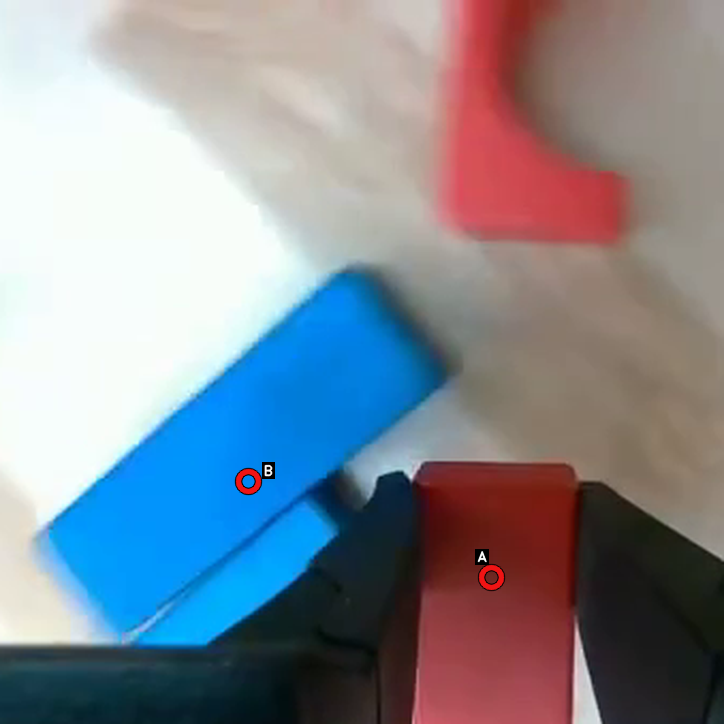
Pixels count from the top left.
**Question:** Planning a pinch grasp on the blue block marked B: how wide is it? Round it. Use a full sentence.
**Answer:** The breadth of the blue block marked B is about 3 centimeters.

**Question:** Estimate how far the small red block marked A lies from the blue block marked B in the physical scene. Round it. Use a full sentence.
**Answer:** The small red block marked A lies at a distance from the blue block marked B of about 6 centimeters.

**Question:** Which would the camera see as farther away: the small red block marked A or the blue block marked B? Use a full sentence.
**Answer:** Ranking the small red block marked A and the blue block marked B by depth, the farther comes out as the blue block.

